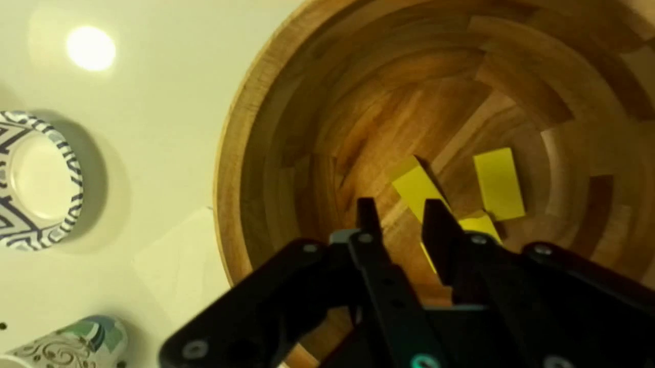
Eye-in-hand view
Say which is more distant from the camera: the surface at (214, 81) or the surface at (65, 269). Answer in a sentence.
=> Of the pair the surface at (214, 81) and the surface at (65, 269), the one farther out is the surface at (65, 269).
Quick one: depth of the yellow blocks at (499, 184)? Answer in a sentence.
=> The yellow blocks at (499, 184) is at a depth of 25.5 centimetres.
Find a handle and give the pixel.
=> I don't see any handle in this image.
